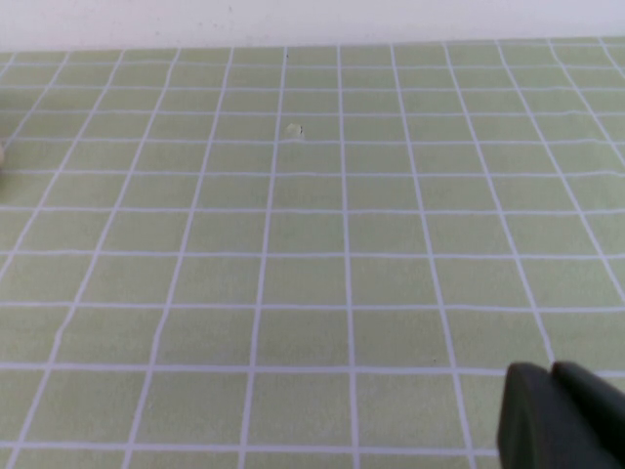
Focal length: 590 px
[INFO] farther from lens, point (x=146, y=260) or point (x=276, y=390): Point (x=146, y=260).
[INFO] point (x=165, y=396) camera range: 0.281 m.
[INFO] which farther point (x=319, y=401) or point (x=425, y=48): Point (x=425, y=48).
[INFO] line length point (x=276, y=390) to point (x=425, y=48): 0.396 m.
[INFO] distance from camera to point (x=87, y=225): 0.369 m.
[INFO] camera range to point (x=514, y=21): 0.560 m.
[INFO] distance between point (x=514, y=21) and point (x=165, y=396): 0.474 m.
